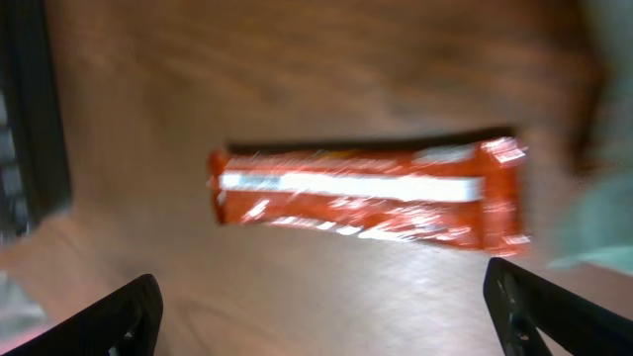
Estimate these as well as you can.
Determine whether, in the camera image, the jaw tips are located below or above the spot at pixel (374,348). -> above
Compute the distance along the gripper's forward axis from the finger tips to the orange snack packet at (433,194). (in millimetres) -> 56 millimetres
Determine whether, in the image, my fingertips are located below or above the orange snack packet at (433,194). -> below
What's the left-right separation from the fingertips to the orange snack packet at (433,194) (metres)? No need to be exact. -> 0.05 metres right
